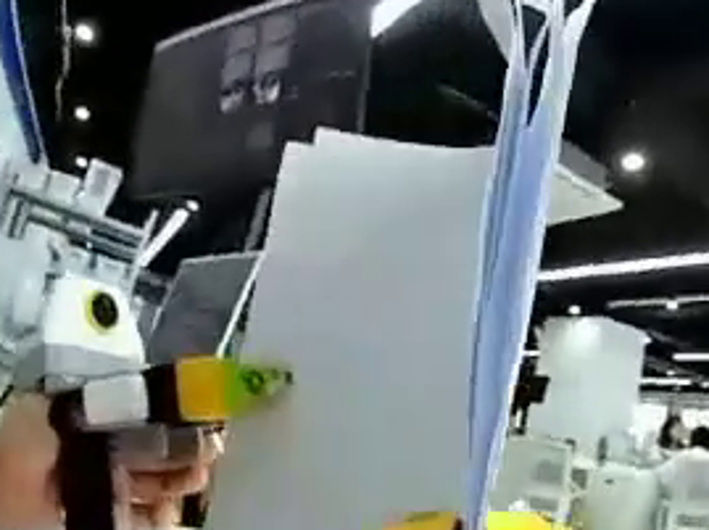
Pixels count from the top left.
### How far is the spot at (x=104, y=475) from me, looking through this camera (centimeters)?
27.3

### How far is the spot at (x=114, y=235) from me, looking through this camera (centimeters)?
479.3

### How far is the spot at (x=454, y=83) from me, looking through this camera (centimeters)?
320.2

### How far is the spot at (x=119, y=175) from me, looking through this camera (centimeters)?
475.6

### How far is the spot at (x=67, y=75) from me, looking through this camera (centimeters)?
418.2

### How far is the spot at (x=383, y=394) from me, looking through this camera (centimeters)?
22.5

